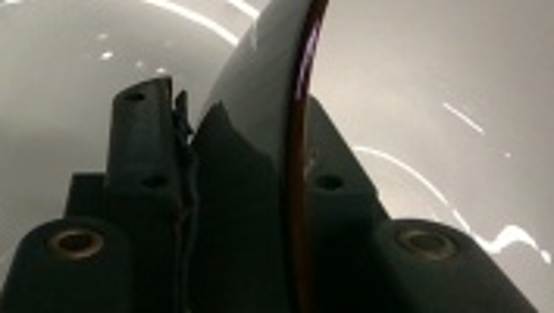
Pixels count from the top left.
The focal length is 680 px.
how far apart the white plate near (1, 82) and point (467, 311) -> 11.9 centimeters
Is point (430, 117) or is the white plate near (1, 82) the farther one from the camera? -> Point (430, 117)
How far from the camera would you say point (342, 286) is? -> 7.8 centimeters
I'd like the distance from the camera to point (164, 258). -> 7.8 centimeters
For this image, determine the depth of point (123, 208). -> 7.8 centimeters
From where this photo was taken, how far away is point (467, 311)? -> 6.6 centimeters
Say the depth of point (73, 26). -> 16.8 centimeters
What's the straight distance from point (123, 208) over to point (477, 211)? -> 13.2 centimeters
